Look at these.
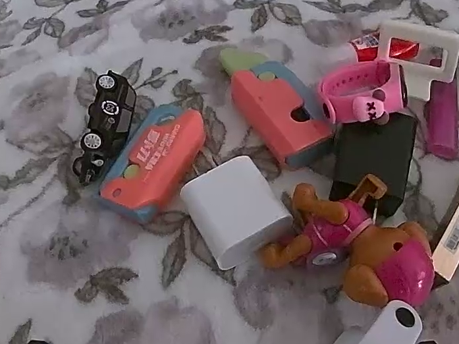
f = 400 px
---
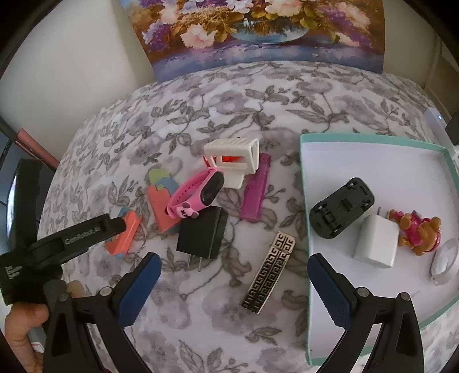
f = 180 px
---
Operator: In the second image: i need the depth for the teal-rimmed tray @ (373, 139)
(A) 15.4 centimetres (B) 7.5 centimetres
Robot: A
